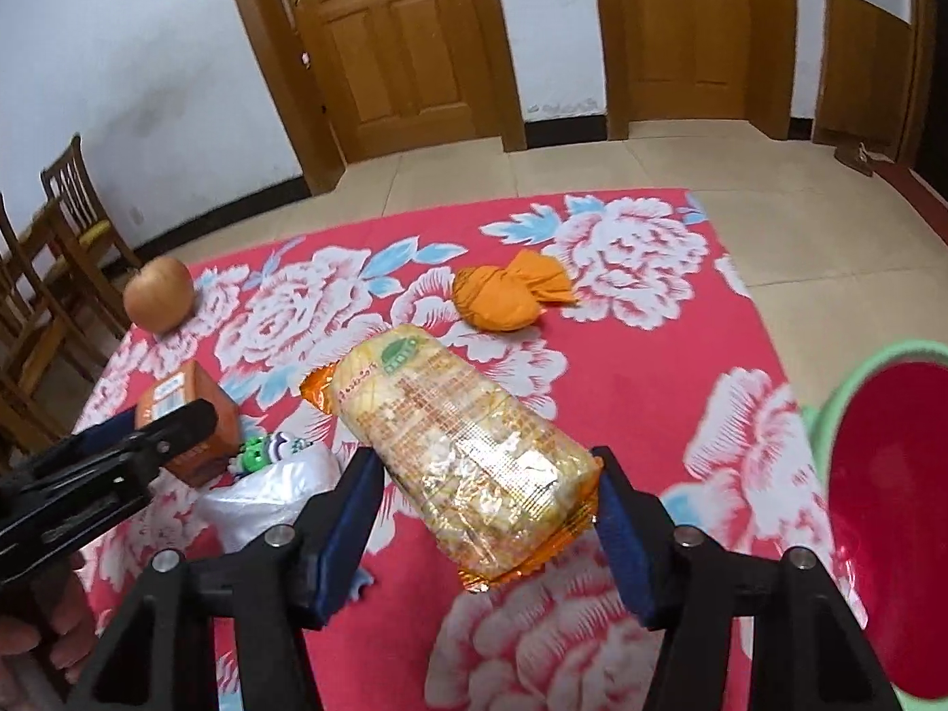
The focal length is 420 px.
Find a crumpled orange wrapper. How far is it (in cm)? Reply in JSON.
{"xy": [507, 299], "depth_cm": 21.3}
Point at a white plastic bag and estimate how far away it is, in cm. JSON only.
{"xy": [270, 489], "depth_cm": 15.5}
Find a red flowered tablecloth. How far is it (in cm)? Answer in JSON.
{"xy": [650, 367], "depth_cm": 19.4}
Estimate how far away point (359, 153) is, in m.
1.841
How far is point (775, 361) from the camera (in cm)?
17.8
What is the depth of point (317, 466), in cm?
16.4
